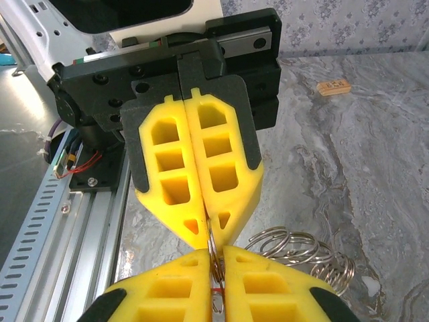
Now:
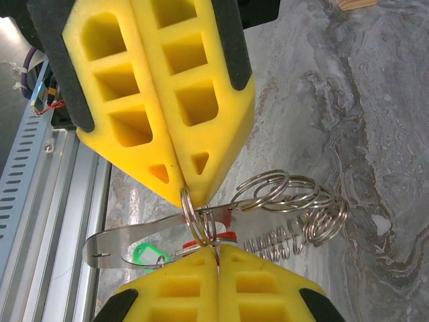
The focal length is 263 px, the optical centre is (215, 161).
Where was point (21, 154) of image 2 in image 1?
[38, 214]
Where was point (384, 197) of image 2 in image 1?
[371, 259]
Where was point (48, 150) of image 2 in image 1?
[64, 211]
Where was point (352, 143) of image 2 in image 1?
[339, 209]
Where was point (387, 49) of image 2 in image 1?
[362, 128]
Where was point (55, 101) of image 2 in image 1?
[74, 166]
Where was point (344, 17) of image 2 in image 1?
[324, 101]
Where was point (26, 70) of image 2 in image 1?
[50, 139]
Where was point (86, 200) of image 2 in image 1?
[97, 260]
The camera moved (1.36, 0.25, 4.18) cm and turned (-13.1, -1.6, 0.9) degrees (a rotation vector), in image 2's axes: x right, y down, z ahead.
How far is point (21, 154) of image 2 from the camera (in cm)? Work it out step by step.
Match in image 1: (38, 214)
Lens distortion: small
With the camera's turn undone = (38, 214) rotated by (13.1, 1.6, -0.9) degrees = (52, 155)
Shift in x = 52 − 21 = 31 px
Pixels from centre = 52 − 215 = -163 px
Depth = (focal length × move right − pixels from centre × move ahead) / shift = (263 × 1.36 − (-163) × 4.18) / 31 = (357.68 − (-681.34)) / 31 = 1039.02 / 31 = 33.5 cm
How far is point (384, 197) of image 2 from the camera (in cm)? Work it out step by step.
Match in image 1: (371, 259)
Lens distortion: small
With the camera's turn undone = (371, 259) rotated by (13.1, 1.6, -0.9) degrees = (373, 194)
Shift in x = 373 − 384 = -11 px
Pixels from centre = 373 − 215 = 158 px
Depth = (focal length × move right − pixels from centre × move ahead) / shift = (263 × 1.36 − 158 × 4.18) / (-11) = (357.68 − 660.44) / (-11) = -302.76 / (-11) = 27.5 cm
